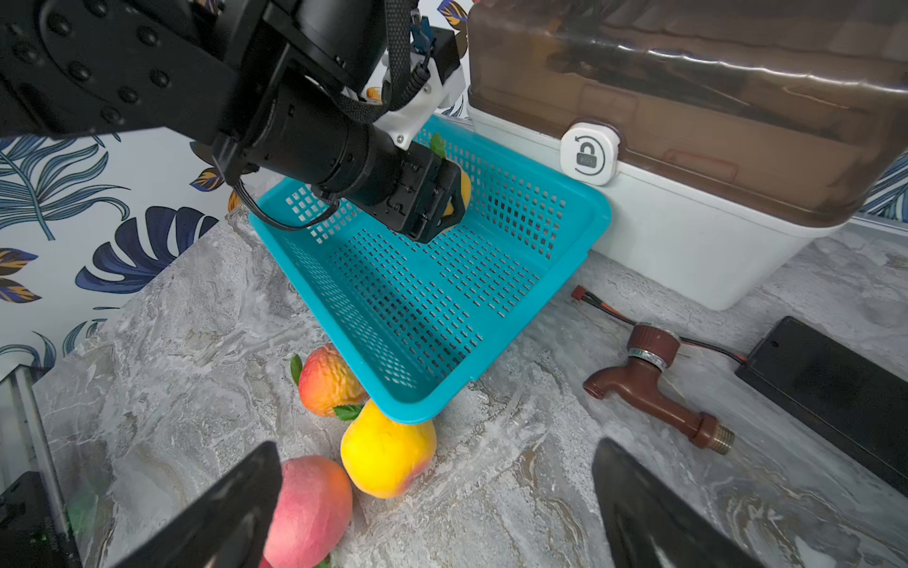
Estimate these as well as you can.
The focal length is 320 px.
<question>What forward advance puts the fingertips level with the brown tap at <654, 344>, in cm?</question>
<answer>16.7 cm</answer>
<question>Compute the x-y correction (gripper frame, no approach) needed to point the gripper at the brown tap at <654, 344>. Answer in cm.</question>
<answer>right: 18.9 cm; down: 8.7 cm</answer>
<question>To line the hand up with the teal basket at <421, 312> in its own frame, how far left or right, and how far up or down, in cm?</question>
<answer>left: 2.6 cm; down: 12.3 cm</answer>
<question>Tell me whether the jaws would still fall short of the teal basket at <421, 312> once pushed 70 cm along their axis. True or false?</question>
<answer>false</answer>
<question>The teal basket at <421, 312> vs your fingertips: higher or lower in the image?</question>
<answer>higher</answer>
